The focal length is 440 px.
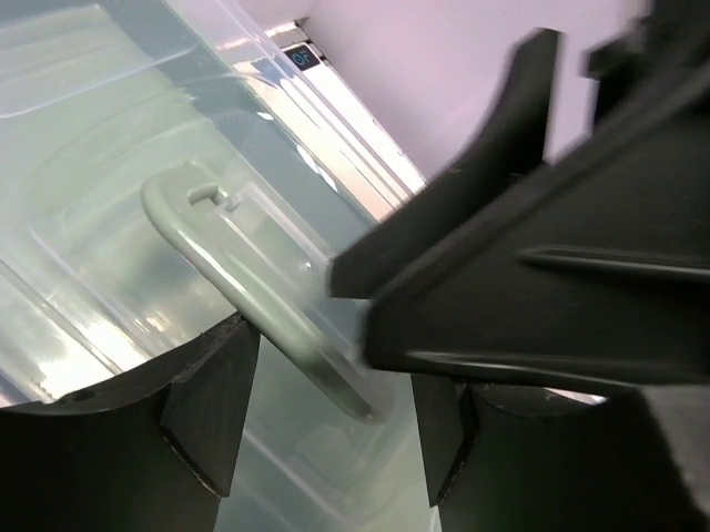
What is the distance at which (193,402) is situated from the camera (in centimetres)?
9.0

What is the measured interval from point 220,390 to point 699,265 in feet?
0.341

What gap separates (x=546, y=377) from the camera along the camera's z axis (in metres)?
0.080

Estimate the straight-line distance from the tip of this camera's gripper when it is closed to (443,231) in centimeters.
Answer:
4.9

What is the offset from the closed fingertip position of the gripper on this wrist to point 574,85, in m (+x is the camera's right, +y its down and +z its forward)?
(0.265, -0.228, 0.343)

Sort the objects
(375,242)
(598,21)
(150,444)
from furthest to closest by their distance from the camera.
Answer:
1. (598,21)
2. (375,242)
3. (150,444)

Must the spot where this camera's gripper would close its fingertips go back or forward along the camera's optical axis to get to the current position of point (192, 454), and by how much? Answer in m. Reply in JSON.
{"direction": "back", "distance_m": 0.060}

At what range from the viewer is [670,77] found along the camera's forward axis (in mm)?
80

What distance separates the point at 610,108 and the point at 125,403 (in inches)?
6.78

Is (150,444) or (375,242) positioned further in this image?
(375,242)

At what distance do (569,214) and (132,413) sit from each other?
3.15 inches

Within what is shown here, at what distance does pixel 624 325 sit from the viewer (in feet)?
0.261

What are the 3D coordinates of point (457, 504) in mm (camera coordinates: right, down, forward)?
(21, 45, 83)

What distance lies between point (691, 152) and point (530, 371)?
0.048 metres

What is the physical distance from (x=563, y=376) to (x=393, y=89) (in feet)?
1.960

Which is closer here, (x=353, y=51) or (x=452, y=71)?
(x=452, y=71)

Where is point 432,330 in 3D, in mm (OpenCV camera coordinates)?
(15, 11, 79)

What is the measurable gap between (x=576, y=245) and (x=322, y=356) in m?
0.078

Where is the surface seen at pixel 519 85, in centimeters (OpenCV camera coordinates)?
(6.1, -6.5, 15.2)

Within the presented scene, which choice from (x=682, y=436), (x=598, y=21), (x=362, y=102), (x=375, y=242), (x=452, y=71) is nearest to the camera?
(x=682, y=436)

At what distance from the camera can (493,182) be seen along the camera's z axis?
0.151 m

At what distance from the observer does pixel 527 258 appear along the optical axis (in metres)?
0.078

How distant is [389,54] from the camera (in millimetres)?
584

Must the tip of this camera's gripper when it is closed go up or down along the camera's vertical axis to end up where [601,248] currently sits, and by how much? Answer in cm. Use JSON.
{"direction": "up", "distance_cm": 2.1}

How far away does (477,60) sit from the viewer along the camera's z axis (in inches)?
20.96

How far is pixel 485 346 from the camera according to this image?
7.9cm

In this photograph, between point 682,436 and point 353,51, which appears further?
point 353,51
